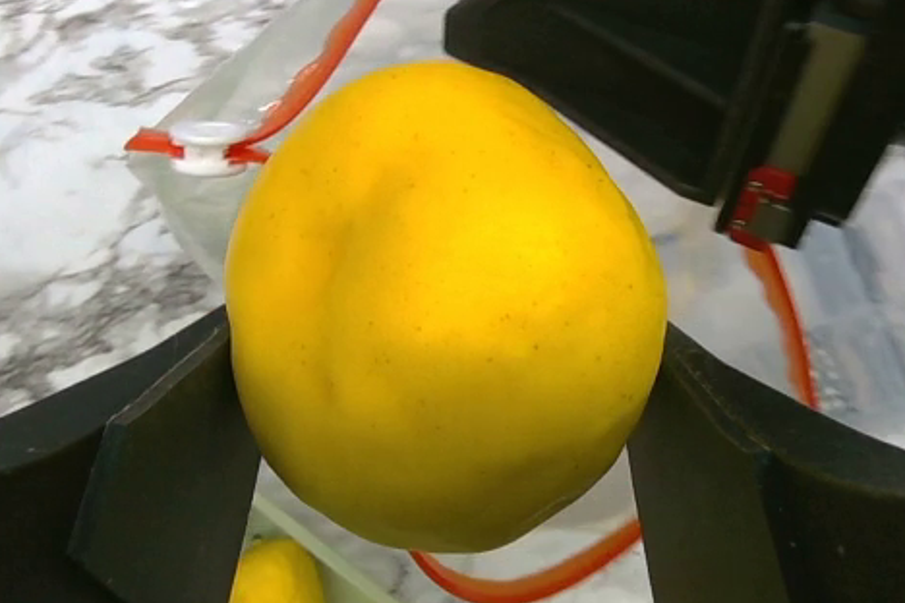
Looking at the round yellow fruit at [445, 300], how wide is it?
6.5 cm
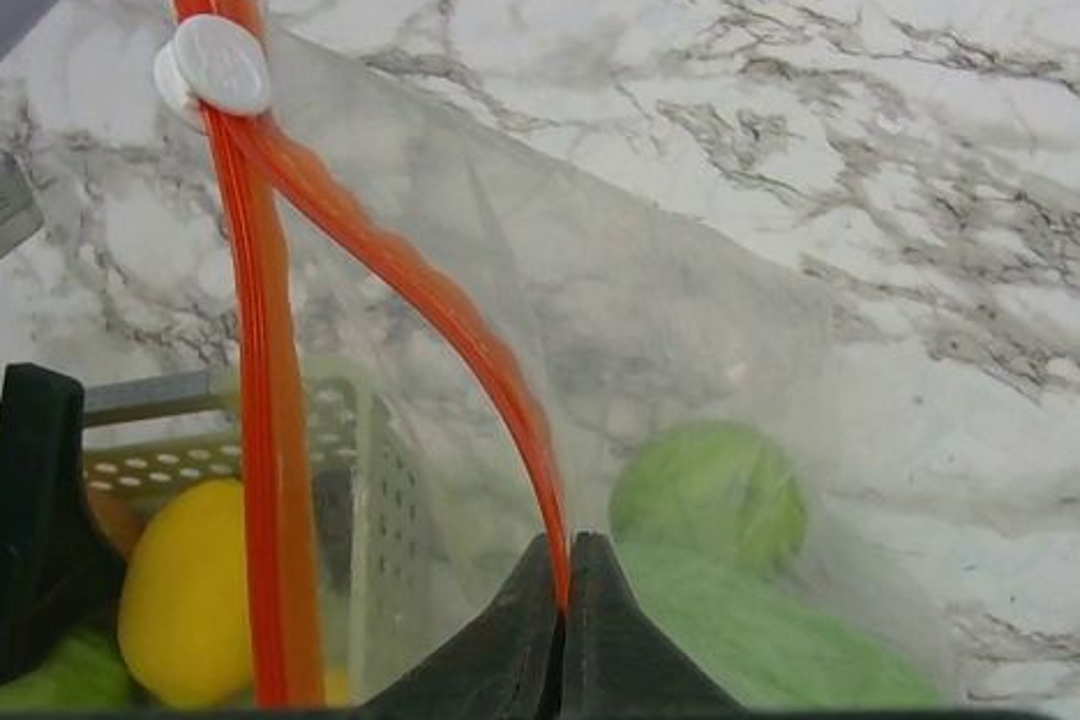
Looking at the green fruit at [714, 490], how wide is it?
7.3 cm
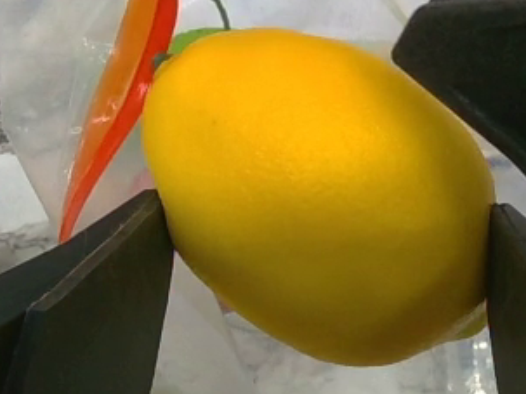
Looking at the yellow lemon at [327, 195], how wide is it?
6.5 cm
